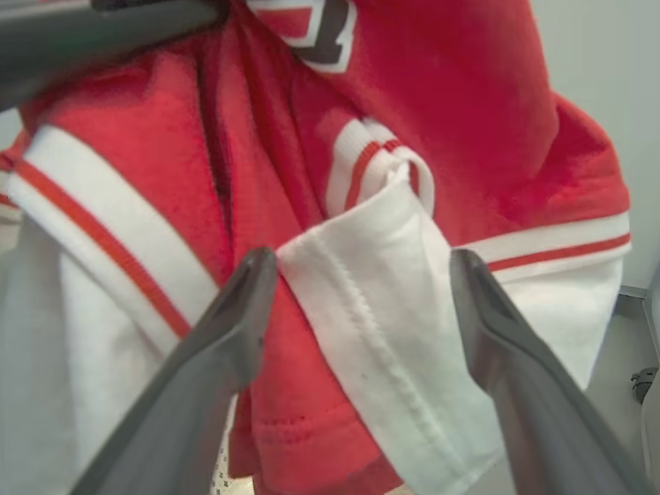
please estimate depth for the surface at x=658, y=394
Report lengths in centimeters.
44.7 centimeters.
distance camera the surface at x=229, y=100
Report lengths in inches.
4.6 inches.
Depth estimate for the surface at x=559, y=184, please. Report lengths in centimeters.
13.9 centimeters.
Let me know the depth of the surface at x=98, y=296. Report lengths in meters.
0.103 meters.
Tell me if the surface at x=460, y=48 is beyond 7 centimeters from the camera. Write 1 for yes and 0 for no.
1
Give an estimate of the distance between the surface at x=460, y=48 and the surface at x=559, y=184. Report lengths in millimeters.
59 millimeters.
